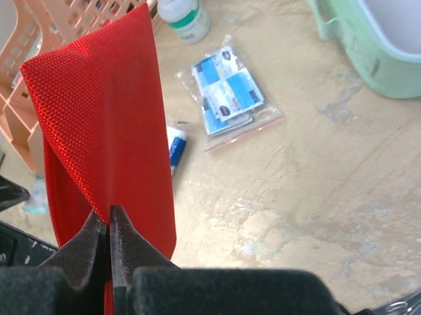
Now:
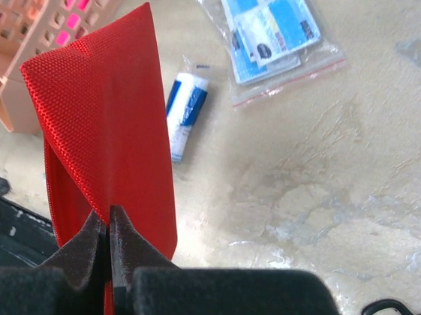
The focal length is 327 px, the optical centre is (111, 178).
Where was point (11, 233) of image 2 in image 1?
[26, 261]
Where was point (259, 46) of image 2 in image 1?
[221, 107]
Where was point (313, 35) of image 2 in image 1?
[258, 100]
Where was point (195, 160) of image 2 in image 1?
[178, 194]
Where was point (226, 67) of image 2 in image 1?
[199, 123]
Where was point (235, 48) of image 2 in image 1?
[205, 109]
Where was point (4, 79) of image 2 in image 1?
[32, 129]
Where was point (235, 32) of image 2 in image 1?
[205, 98]
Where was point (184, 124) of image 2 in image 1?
hidden
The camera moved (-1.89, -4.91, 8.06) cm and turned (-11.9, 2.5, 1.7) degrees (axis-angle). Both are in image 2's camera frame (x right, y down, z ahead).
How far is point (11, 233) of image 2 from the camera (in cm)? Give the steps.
In image 1: (26, 261)
Lens distortion: small
Corrected for the turn = (26, 261) rotated by (11.9, -2.5, -1.7) degrees = (15, 195)
Parallax in y = 195 − 233 = -38 px
Pixels from centre = 195 − 178 = 17 px
Depth = (focal length × move down − pixels from centre × move ahead) ÷ parallax = (327 × (-4.91) − 17 × 8.06) ÷ (-38) = (-1605.57 − 137.02) ÷ (-38) = -1742.59 ÷ (-38) = 45.9 cm
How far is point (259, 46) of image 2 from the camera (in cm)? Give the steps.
In image 1: (221, 107)
Lens distortion: small
Corrected for the turn = (221, 107) rotated by (11.9, -2.5, -1.7) degrees = (209, 30)
Parallax in x = 209 − 259 = -50 px
Pixels from centre = 209 − 111 = 98 px
Depth = (focal length × move right − pixels from centre × move ahead) ÷ parallax = (327 × (-1.89) − 98 × 8.06) ÷ (-50) = (-618.03 − 789.88) ÷ (-50) = -1407.91 ÷ (-50) = 28.2 cm
